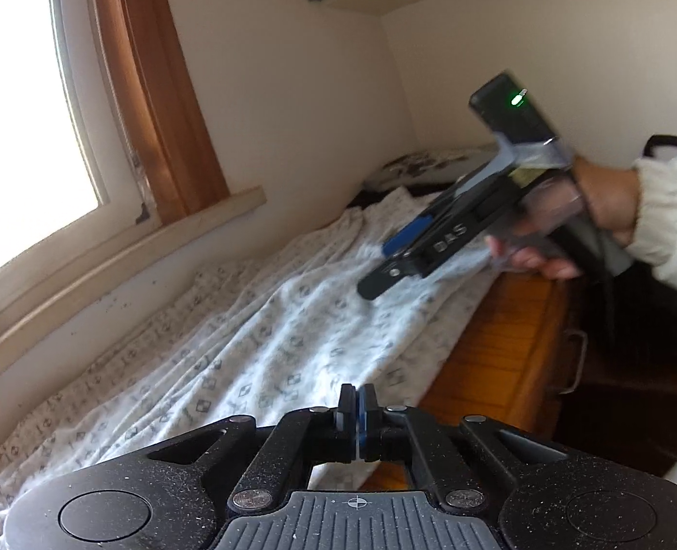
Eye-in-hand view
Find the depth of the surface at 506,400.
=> Depth: 15.7cm.
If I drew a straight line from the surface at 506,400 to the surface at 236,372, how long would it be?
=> Best guess: 17.7cm.
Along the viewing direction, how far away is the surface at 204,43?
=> It's about 44.7cm away.
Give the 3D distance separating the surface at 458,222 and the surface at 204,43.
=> Somewhere around 49.2cm.
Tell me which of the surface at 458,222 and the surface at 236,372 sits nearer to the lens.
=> It looks like the surface at 458,222 is nearer.
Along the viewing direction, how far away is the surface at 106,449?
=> 20.6cm from the camera.
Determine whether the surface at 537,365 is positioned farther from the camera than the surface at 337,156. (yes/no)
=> no
